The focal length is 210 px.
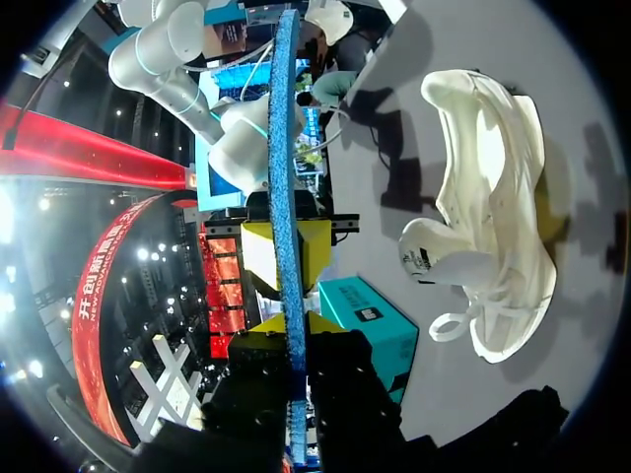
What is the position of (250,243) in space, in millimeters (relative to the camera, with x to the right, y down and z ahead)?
(-27, 4, 98)

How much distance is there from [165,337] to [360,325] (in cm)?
673.2

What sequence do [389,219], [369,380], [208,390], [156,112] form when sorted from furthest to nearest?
1. [208,390]
2. [156,112]
3. [389,219]
4. [369,380]

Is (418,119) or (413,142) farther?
(413,142)

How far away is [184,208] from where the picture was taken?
642.4 centimetres

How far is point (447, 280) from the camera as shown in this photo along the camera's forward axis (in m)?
0.102

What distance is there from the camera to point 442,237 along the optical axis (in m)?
0.135

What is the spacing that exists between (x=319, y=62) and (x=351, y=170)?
3.291 meters

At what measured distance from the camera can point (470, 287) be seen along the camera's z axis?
0.359ft

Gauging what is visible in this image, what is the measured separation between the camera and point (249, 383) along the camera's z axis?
0.206ft

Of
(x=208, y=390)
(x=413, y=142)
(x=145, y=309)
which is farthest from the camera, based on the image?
(x=208, y=390)

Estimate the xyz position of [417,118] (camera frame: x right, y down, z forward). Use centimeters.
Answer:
(19.0, -19.9, 28.1)

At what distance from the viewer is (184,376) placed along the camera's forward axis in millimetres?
4746

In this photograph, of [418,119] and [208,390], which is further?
[208,390]

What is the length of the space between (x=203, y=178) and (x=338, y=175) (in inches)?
69.16

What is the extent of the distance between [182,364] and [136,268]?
123.30 inches

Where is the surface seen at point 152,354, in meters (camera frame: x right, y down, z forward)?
(-4.259, 3.301, 3.846)

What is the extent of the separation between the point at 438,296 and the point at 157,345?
627.2 centimetres

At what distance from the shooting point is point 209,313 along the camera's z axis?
6591 mm

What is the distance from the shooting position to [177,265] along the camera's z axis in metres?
5.937

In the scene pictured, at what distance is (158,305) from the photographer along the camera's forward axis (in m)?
4.699

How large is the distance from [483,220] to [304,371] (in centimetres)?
20.8

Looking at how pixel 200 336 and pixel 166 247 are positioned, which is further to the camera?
pixel 200 336
